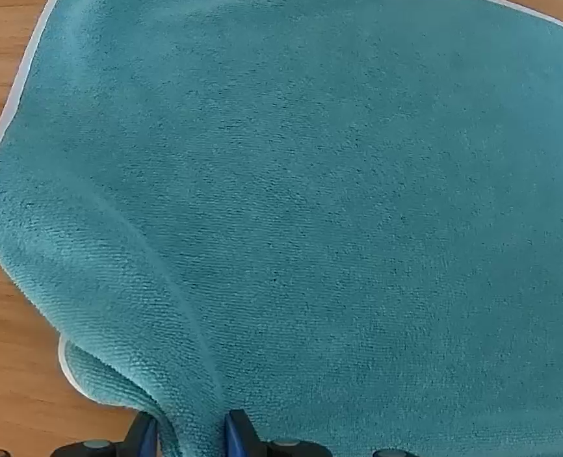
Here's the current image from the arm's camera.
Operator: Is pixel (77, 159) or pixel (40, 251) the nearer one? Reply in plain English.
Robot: Comparing how far pixel (77, 159) and pixel (40, 251) are from the camera, the nearer is pixel (40, 251).
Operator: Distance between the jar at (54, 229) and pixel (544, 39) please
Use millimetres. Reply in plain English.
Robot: I'd need a view that shows the jar, and this one doesn't.
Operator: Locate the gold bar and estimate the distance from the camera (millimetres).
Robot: This photo doesn't show any gold bar.
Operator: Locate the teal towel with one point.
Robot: (353, 170)
